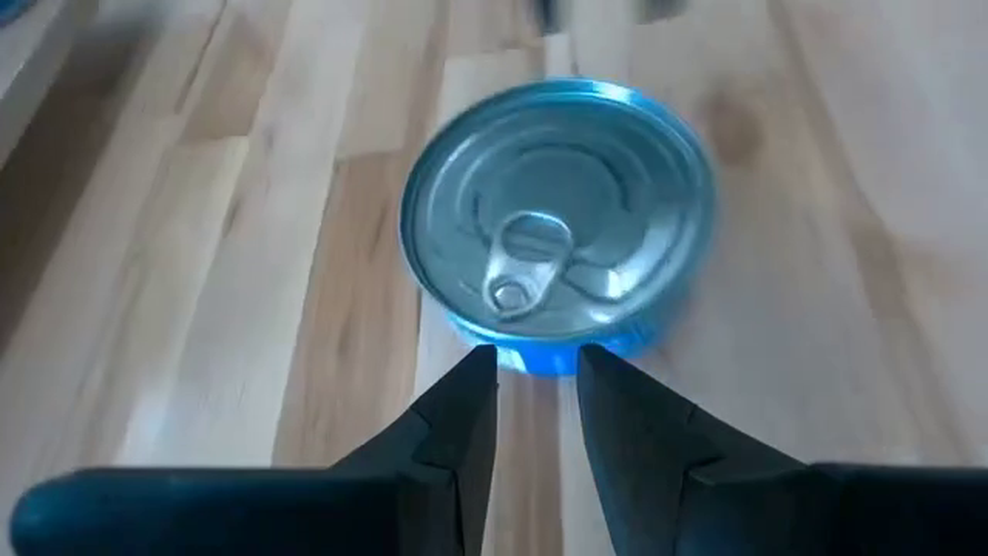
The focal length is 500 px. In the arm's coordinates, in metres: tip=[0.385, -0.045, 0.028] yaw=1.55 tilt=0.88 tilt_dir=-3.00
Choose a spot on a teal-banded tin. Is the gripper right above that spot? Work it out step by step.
Teal-banded tin: pixel (561, 200)
Going straight down, the gripper lands at: (559, 414)
Error right in the picture ≈ 0.006 m
Error up in the picture ≈ 0.064 m
Picture right, in the arm's axes = (cos(yaw), sin(yaw)) = (cos(1.55), sin(1.55)) = (0.021, 1.000)
Picture up, in the arm's axes = (-sin(yaw), cos(yaw)) = (-1.000, 0.021)
Move = error right × picture right + error up × picture up = 0.006 × (0.021, 1.000) + 0.064 × (-1.000, 0.021) = (-0.064, 0.007) m
Goal = tip + move = (0.385, -0.045) + (-0.064, 0.007) = (0.321, -0.038) m
Length of the move = √((-0.064)² + 0.007²) = 0.064 m
Lined up (within 0.02 m)? 0.064 ≥ 0.02, so no
